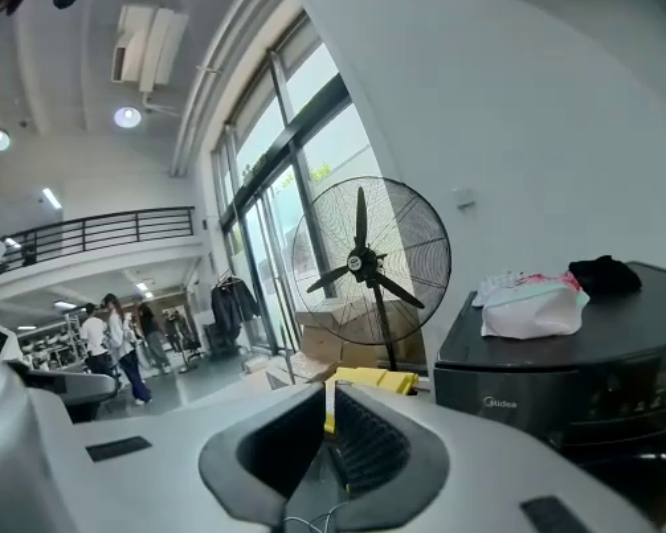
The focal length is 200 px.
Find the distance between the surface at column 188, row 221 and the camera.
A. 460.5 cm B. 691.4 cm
A. 460.5 cm

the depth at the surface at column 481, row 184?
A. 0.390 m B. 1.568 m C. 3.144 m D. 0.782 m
D. 0.782 m

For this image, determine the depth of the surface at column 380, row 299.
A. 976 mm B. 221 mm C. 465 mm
A. 976 mm

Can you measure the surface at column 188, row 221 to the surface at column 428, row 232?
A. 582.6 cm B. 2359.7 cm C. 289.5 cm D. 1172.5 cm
A. 582.6 cm

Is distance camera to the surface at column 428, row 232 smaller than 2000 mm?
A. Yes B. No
A. Yes

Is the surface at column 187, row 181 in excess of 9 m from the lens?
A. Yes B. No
B. No

